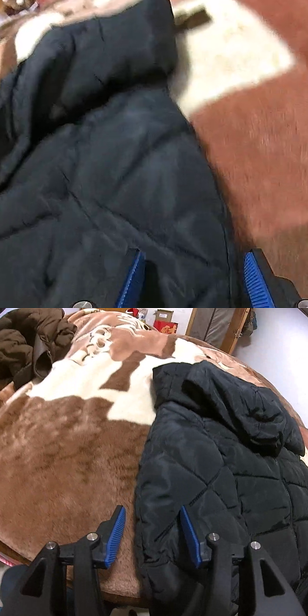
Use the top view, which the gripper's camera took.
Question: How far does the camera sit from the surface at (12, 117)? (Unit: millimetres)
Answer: Roughly 288 millimetres.

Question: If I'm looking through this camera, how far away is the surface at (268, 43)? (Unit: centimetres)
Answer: Roughly 24.0 centimetres.

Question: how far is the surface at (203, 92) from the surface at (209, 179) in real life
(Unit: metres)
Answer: Roughly 0.146 metres.

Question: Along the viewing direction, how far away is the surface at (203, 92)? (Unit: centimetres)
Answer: Roughly 25.9 centimetres.

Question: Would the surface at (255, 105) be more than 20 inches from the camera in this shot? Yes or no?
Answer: No.

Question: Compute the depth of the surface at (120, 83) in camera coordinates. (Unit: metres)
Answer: Roughly 0.270 metres.

